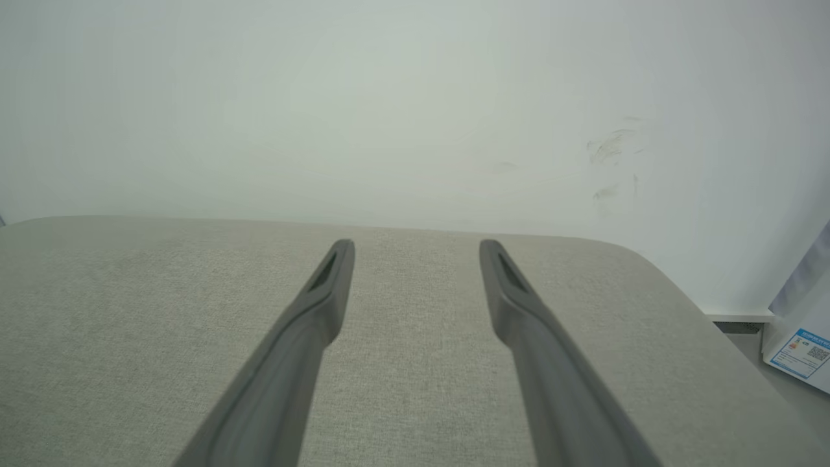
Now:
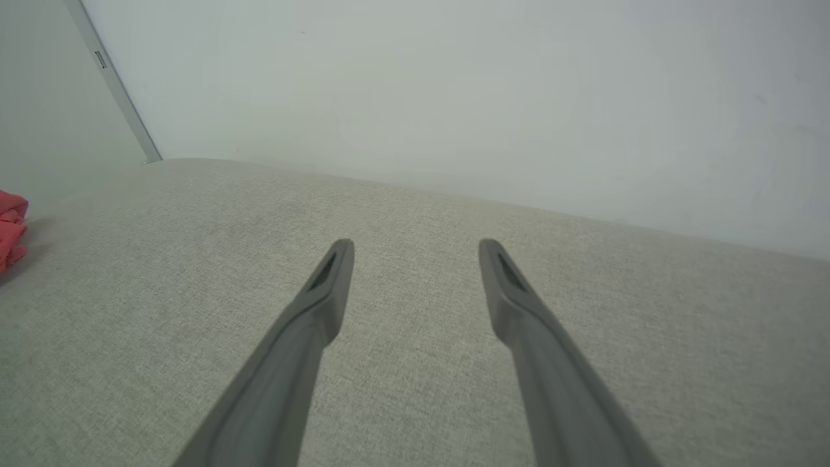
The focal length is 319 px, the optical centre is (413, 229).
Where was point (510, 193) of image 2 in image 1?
[354, 220]
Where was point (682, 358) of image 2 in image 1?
[413, 283]
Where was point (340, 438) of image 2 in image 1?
[221, 351]
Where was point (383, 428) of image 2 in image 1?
[247, 341]
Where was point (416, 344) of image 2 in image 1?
[268, 303]
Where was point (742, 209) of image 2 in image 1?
[492, 213]
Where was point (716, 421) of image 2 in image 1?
[421, 305]
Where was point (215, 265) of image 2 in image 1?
[112, 287]
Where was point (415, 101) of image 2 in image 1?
[272, 157]
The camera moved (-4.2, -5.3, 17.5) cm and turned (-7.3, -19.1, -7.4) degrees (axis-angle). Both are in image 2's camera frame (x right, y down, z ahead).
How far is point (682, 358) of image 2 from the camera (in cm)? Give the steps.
Match in image 1: (413, 283)
Lens distortion: too large to triangulate
Estimated depth ≈ 18.2 cm
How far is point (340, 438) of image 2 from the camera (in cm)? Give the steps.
Match in image 1: (221, 351)
Lens distortion: small
Without the rotation = (221, 351) rotated by (7.3, 19.1, 7.4) degrees = (340, 279)
Shift in y = 279 - 438 = -159 px
Pixels from centre = 279 - 229 = 50 px
Depth = (focal length · move down - pixels from centre · move ahead) / shift = (319 · (-5.3) - 50 · 17.5) / (-159) = (-1690.7 - 875) / (-159) = -2565.7 / (-159) = 16.1 cm
